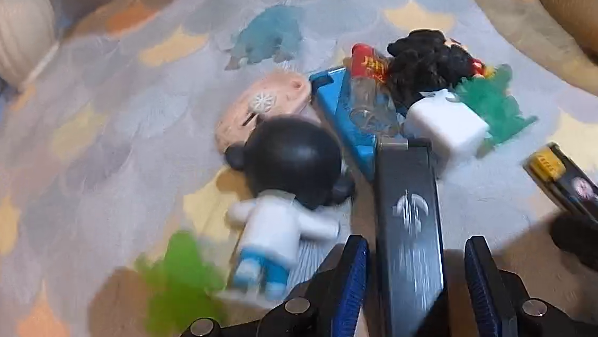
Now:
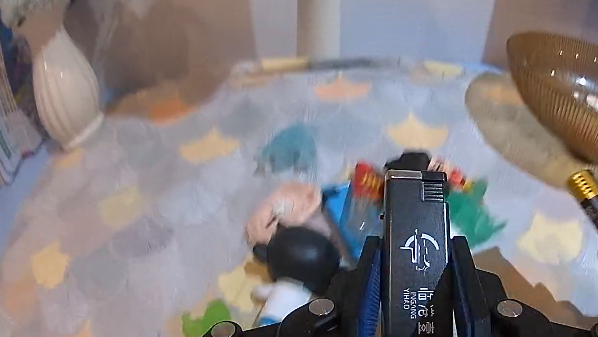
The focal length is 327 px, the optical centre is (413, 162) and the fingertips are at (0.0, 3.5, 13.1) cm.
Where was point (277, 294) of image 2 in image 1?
[260, 215]
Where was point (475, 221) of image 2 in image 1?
[504, 110]
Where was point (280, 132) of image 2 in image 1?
[258, 18]
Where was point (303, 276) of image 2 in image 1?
[294, 186]
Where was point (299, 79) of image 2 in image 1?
out of view
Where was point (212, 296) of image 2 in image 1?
[177, 225]
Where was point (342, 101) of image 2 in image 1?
out of view
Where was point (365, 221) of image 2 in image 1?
[370, 109]
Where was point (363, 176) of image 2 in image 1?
[363, 60]
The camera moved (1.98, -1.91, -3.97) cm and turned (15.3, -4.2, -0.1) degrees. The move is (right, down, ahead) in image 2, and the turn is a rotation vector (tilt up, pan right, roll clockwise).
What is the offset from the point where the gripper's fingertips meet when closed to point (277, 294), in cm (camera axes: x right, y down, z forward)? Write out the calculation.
Match in image 1: (260, 215)
Lens distortion: too large to triangulate
Depth by eye ≈ 14.0 cm
Right of the camera ≈ -6.7 cm
Down from the camera ≈ 6.5 cm
From the fingertips = (right, down, depth) − fingertips = (-6.7, 6.5, 14.0) − (0.0, 3.5, 13.1) = (-6.7, 3.0, 0.9) cm
Would the fingertips close on that exact spot? no
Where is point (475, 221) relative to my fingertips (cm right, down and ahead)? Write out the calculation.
Match in image 1: (504, 110)
Lens distortion: small
With the camera's turn undone = (504, 110) rotated by (-15.3, 4.2, 0.1) degrees = (530, 198)
Disparity in x = 530 − 475 = 55 px
Pixels from centre = 530 − 413 = 117 px
Depth = (focal length × move right − pixels from centre × move ahead) / disparity = (327 × 1.98 − 117 × (-3.97)) / 55 = (647.46 − (-464.49)) / 55 = 1111.95 / 55 = 20.2 cm
Right of the camera = (x − centre x) × depth / focal length = (475 − 413) × 20.2 / 327 = 3.8 cm
Down from the camera = (y − centre y) × depth / focal length = (221 − 162) × 20.2 / 327 = 3.6 cm
From the fingertips = (right, down, depth) − fingertips = (3.8, 3.6, 20.2) − (0.0, 3.5, 13.1) = (3.8, 0.1, 7.1) cm
Would the fingertips close on that exact spot? no
